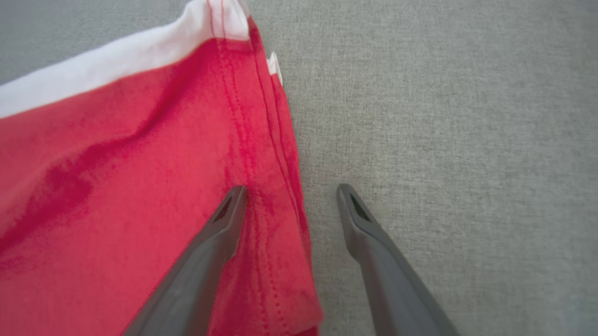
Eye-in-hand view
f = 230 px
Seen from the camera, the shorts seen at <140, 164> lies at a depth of 12 centimetres.
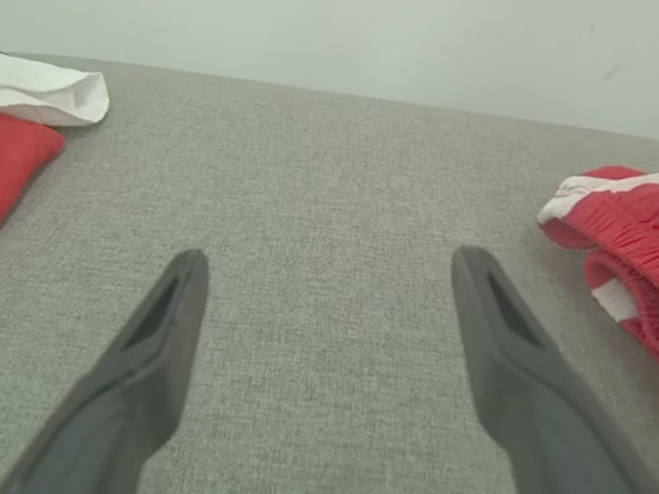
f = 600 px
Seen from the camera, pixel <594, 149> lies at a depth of 39 centimetres.
